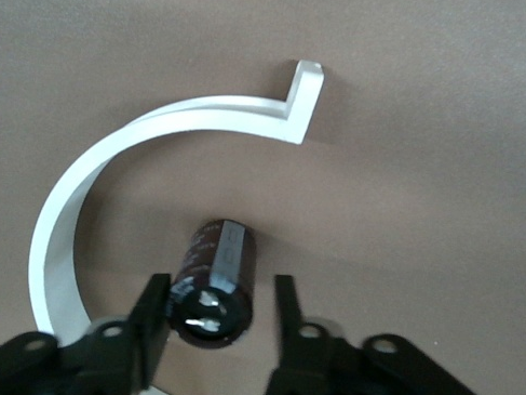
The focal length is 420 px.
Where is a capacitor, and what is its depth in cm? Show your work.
Pixel: (212, 291)
Edges: (174, 281), (253, 285)
Apparent span = √((253 − 174)² + (285 − 281)²) = 79 px
Physical span ≈ 2.7 cm
Depth = focal length × physical span ÷ apparent span = 420 × 2.7 ÷ 79 = 14.4 cm
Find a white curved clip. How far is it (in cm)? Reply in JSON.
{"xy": [61, 315], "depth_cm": 17.7}
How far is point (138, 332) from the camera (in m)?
0.12
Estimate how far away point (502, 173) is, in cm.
16.3
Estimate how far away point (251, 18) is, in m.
0.16
